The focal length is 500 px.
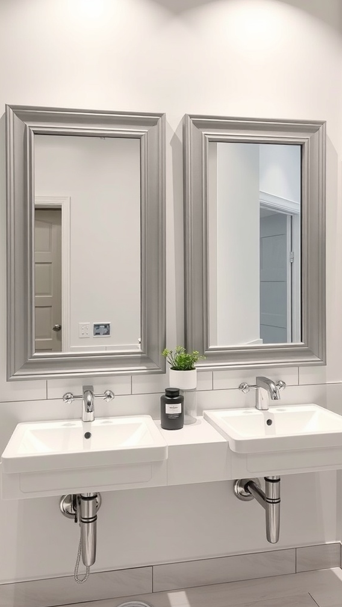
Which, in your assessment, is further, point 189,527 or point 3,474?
point 189,527

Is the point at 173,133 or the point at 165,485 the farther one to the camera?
the point at 173,133

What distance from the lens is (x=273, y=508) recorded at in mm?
1862

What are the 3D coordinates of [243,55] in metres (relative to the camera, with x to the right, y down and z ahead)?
(0.30, -1.02, 2.06)

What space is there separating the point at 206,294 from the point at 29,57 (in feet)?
3.69

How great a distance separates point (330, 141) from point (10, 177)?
1.33m

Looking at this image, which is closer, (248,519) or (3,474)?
(3,474)

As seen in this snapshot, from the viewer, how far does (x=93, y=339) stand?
1.95 metres

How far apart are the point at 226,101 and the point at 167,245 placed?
64 centimetres

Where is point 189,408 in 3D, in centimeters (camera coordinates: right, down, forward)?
(7, 41, 193)

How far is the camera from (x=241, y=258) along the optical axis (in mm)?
2065

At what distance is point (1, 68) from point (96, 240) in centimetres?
72

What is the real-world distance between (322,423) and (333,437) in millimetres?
234

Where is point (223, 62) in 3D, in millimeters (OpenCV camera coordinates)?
(211, -978, 2038)

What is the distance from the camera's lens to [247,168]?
2062 mm

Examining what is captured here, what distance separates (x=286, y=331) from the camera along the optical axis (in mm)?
2117

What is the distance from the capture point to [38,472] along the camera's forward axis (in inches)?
60.3

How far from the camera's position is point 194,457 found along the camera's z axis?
5.60 feet

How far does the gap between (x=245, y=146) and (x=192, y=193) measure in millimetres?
311

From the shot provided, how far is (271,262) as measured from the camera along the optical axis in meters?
2.09

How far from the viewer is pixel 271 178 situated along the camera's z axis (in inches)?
82.3
